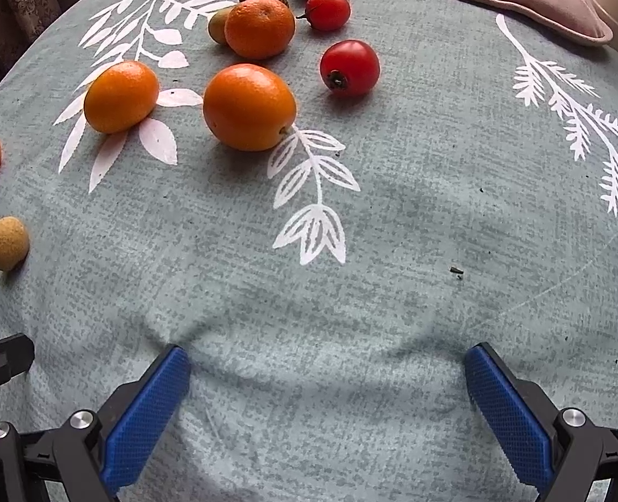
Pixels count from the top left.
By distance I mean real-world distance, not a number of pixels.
Euclidean the spot at column 134, row 108–the spot at column 133, row 222:
6.4 cm
distance from camera to the spot at column 283, row 134:
13.7 cm
the spot at column 331, row 244 ↔ the spot at column 313, row 214 distance:
1.4 cm
depth gap the spot at column 146, row 103 vs the spot at column 331, row 244:
2.9 cm
the spot at column 133, row 222 depth (from camera):
13.8 cm
distance camera to the spot at column 325, row 200:
13.4 cm
the spot at column 283, row 134 → the spot at column 146, row 103 length:
8.4 cm
camera depth of the spot at column 313, row 214:
13.2 cm
